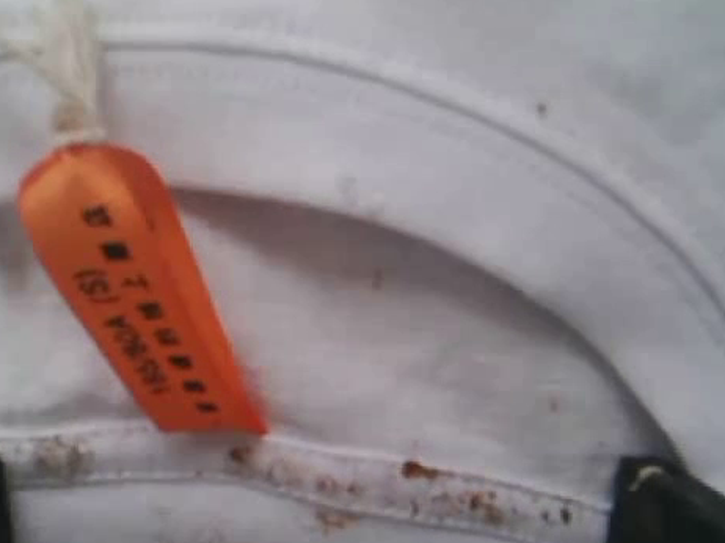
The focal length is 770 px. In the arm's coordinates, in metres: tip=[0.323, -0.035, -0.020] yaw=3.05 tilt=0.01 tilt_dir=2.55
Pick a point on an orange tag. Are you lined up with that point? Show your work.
Orange tag: at (101, 222)
Going straight down, the gripper lands at: (316, 512)
Error right in the image ≈ -0.025 m
Error up in the image ≈ 0.051 m
Image right, in the arm's axes = (cos(yaw), sin(yaw)) = (cos(3.05), sin(3.05)) = (-0.996, 0.091)
Image up, in the arm's axes = (-sin(yaw), cos(yaw)) = (-0.091, -0.996)
Move = error right × image right + error up × image up = -0.025 × (-0.996, 0.091) + 0.051 × (-0.091, -0.996) = (0.020, -0.053) m
Goal = tip + move = (0.323, -0.035) + (0.020, -0.053) = (0.343, -0.088) m
Length of the move = √(0.020² + (-0.053)²) = 0.057 m
Lined up (within 0.02 m)? 0.057 ≥ 0.02, so no
